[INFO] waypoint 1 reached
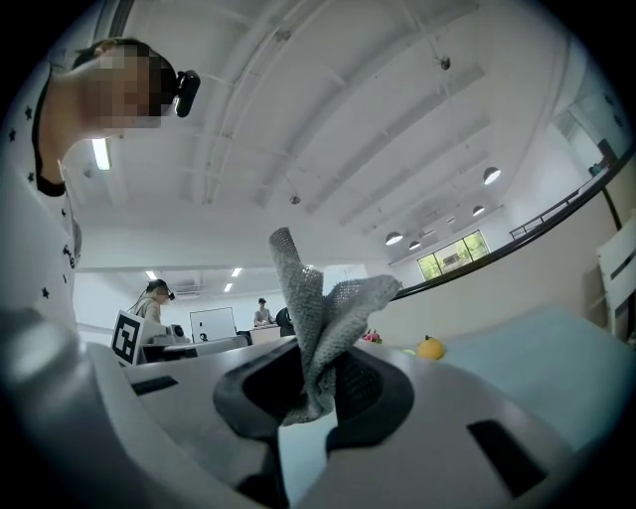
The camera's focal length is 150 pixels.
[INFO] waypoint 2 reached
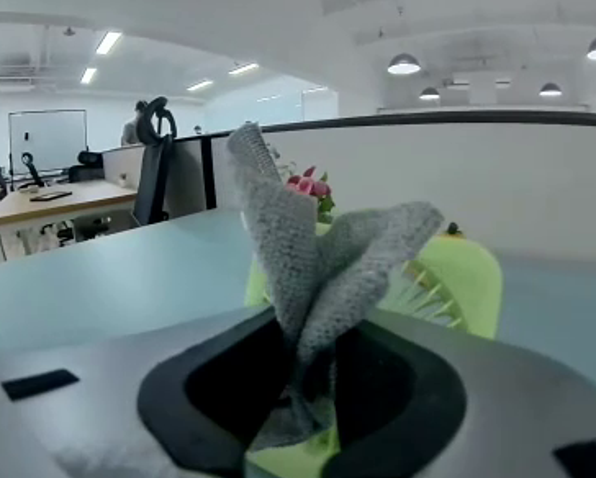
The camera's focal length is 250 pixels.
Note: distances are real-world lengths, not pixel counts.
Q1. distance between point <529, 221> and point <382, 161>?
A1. Approximately 0.30 metres.

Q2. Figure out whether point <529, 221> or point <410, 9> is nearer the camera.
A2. Point <529, 221>.

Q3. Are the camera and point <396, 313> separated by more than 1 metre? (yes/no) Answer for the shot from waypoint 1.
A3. No.

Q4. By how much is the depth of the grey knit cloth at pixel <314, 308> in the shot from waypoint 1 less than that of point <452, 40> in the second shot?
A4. 3.20 metres.

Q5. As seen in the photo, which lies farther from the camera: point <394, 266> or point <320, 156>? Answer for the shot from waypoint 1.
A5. Point <394, 266>.

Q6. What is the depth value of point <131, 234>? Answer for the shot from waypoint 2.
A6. Approximately 0.57 metres.

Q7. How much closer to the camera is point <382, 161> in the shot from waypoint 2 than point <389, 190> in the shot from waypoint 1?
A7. 3.20 metres.

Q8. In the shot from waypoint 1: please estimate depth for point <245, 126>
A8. Approximately 1.57 metres.

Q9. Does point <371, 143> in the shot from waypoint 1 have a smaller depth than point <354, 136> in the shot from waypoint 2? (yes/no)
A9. No.

